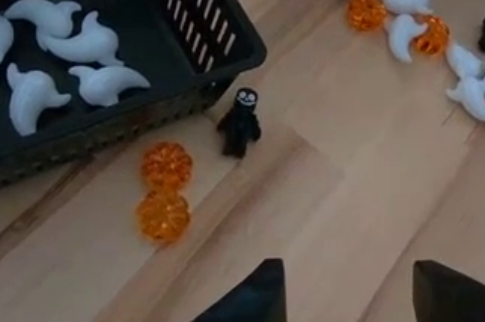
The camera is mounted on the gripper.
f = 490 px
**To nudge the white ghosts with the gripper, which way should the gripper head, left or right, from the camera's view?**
Left.

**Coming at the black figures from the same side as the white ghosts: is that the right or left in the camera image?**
Left.

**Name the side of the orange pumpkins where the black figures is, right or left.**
Right.

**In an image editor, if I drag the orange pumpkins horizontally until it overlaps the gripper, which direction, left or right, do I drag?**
Right.

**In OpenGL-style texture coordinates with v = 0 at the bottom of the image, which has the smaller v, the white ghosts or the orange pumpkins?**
The orange pumpkins.

